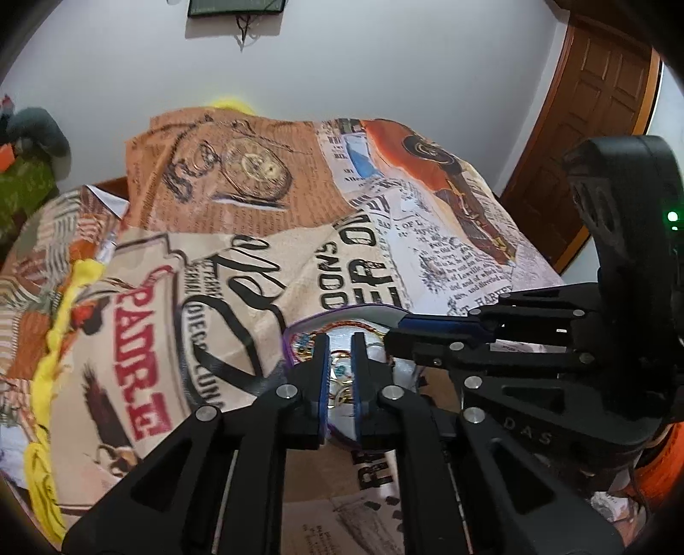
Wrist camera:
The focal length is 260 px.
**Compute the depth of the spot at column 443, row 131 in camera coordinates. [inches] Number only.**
54.9

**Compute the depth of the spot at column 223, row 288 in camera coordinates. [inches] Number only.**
7.9

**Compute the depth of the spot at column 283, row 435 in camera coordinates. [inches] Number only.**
2.6

